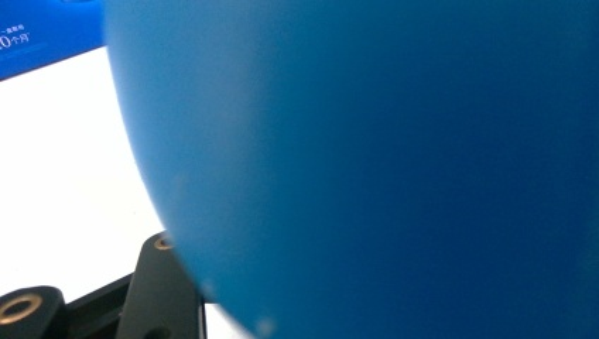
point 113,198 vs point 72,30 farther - point 72,30
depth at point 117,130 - 0.245 metres
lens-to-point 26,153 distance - 0.230 metres
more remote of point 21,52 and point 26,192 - point 21,52
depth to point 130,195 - 0.203 metres
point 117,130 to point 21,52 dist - 0.154 metres
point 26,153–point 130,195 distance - 0.103 metres
